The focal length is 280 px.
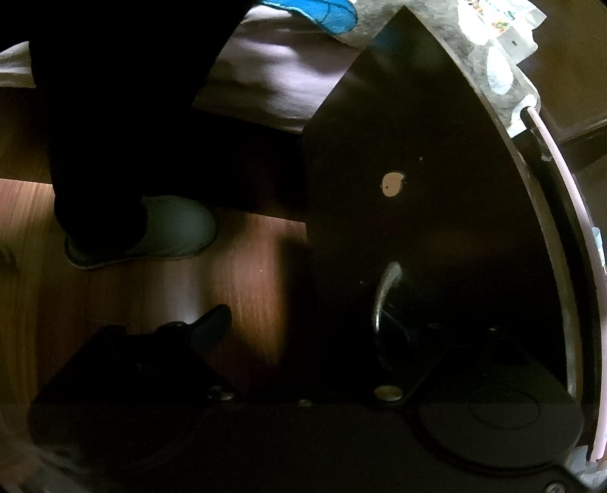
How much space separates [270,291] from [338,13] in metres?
0.415

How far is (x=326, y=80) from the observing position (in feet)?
0.906

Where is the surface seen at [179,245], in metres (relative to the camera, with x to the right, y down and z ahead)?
(-0.189, 0.003, 0.395)

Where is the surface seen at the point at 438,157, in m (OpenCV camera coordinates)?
(0.056, -0.036, 0.105)

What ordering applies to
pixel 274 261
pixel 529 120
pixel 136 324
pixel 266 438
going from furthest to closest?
pixel 274 261 → pixel 136 324 → pixel 529 120 → pixel 266 438

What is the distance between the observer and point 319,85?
11.06 inches

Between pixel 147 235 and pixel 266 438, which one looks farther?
pixel 147 235

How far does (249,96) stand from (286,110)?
1.91 inches

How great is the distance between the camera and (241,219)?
19.30 inches

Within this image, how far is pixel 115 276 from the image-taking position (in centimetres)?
34.8

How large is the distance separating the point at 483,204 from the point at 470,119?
0.035 meters

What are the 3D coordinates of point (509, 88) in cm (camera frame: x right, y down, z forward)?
(30.8, -23.4, 29.0)

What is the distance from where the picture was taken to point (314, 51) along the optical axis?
9.47 inches

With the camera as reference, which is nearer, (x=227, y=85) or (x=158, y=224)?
(x=227, y=85)

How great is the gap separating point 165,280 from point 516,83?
0.621 metres

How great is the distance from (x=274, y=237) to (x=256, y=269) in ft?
0.228

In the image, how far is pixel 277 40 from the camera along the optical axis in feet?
0.733

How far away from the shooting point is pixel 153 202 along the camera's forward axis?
0.381 m

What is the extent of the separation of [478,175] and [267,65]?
9.80 inches

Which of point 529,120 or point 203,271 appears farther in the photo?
point 203,271

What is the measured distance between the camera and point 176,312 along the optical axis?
37.7 cm

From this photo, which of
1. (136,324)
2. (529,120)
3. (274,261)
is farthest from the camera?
(274,261)

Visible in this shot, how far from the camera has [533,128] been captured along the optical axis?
8.90 inches
